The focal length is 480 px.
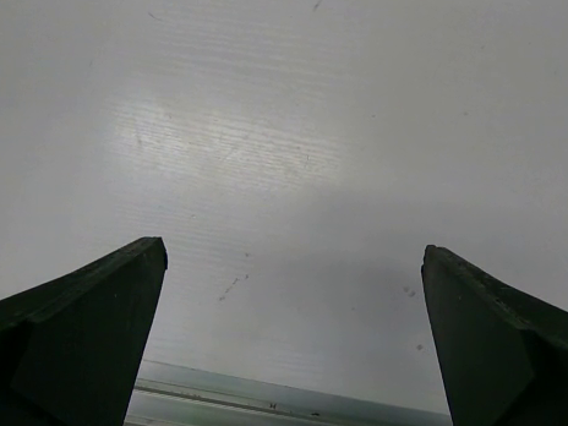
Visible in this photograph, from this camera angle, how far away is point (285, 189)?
13.40 inches

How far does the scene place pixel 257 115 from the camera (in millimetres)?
340

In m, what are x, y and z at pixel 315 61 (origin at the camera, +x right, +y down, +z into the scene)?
(0.022, -0.107, 0.335)

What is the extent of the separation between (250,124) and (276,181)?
1.75 inches

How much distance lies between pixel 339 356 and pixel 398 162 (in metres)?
0.14

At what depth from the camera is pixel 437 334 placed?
0.13 metres

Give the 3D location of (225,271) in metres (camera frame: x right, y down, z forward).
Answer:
(-0.041, 0.041, 0.346)

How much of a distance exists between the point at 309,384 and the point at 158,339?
113 millimetres

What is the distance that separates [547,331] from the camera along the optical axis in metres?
0.08

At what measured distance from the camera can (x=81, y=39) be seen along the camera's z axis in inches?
13.66

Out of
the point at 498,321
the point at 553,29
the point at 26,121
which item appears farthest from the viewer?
the point at 26,121

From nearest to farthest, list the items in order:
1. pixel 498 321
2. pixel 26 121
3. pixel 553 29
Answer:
pixel 498 321 < pixel 553 29 < pixel 26 121

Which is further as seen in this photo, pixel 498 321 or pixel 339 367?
pixel 339 367

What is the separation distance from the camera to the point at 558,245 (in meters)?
0.33

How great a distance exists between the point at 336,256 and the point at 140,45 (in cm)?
20.5

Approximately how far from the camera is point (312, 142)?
1.108 ft

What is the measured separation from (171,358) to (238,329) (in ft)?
0.17

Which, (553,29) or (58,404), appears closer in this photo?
(58,404)

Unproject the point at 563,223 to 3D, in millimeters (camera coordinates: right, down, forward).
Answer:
(197, 7, 326)

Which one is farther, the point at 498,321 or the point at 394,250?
the point at 394,250

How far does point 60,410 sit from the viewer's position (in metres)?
0.09

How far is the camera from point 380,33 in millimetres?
331

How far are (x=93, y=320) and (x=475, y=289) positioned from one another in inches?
3.25
